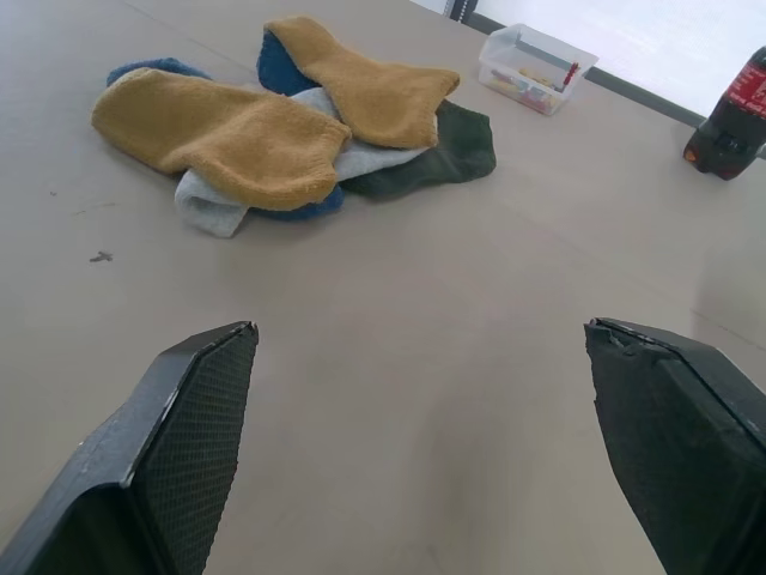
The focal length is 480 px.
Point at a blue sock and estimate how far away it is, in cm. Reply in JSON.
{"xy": [280, 77], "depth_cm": 33.9}
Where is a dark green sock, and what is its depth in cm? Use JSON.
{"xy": [463, 155], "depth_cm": 34.7}
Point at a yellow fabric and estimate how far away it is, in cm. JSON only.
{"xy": [267, 150], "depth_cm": 24.4}
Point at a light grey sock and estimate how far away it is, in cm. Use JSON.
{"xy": [204, 206], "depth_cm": 23.9}
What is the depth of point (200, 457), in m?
0.071
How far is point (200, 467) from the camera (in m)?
0.070
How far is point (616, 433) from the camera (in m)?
0.084
